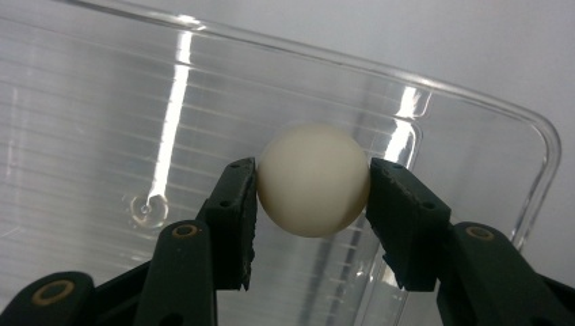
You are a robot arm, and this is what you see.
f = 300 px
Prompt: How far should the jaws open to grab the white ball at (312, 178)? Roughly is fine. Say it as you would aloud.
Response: Four centimetres

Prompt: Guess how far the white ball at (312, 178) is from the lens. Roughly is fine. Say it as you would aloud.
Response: Eight centimetres

